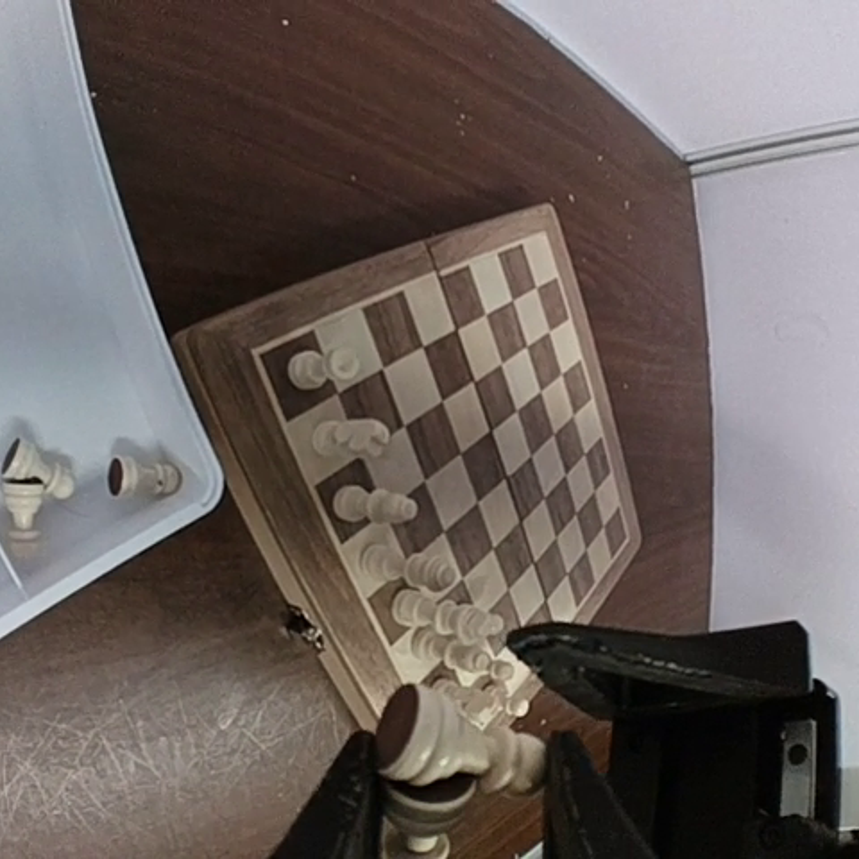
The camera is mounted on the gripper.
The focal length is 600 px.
- the white tray seen at column 13, row 323 side relative to gripper (left/right): left
- fingertips → the board seen at column 466, row 331 (centimeters): 26
- the white tray seen at column 13, row 323 up/down offset (gripper frame) (centimeters): up 5
